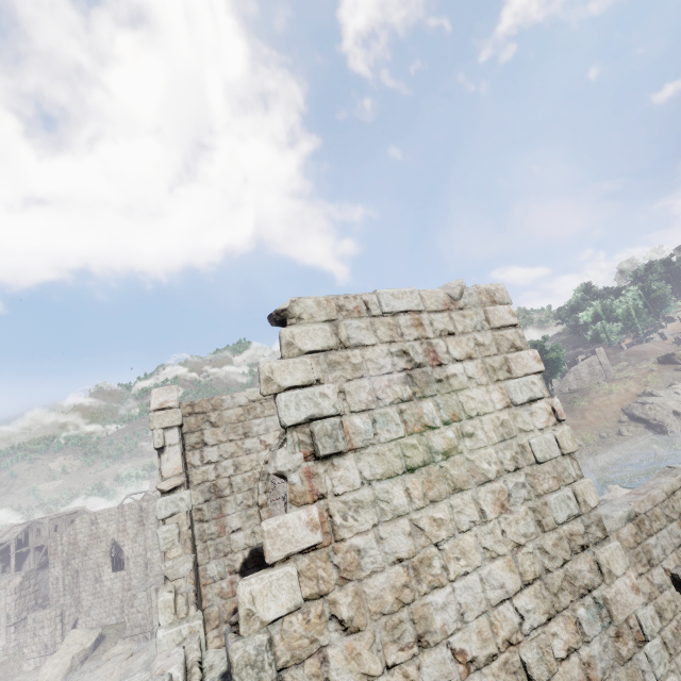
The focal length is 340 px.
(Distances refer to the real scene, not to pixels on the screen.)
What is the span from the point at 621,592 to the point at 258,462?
23.7ft

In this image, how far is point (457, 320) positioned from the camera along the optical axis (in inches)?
212

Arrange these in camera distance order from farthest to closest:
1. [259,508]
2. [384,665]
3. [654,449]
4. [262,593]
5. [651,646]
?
[654,449] > [259,508] > [651,646] > [384,665] > [262,593]

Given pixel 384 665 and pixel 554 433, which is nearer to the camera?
pixel 384 665

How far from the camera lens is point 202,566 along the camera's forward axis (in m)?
7.57

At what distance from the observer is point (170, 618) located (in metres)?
4.72

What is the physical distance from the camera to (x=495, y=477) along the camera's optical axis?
4602 millimetres

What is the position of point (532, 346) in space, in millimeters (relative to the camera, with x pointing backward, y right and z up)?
(-49906, 28150, -858)

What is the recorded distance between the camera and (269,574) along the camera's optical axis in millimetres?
3246

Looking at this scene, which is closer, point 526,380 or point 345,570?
point 345,570

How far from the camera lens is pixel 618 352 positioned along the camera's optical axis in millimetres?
67188

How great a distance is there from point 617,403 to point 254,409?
49.2m

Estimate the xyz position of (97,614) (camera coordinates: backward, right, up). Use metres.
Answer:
(-30.84, -22.02, -24.82)

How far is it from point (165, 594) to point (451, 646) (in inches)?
152

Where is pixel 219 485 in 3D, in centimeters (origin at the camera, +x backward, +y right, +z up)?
(-825, -293, -352)

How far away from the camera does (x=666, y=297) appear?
7656 cm

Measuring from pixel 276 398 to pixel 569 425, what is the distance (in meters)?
46.9

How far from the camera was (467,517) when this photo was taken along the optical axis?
424 cm

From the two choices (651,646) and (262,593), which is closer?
(262,593)

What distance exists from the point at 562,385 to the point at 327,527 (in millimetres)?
62511

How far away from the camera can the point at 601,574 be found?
4.66 metres

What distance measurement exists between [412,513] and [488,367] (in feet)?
8.26

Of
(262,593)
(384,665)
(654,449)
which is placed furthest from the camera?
(654,449)
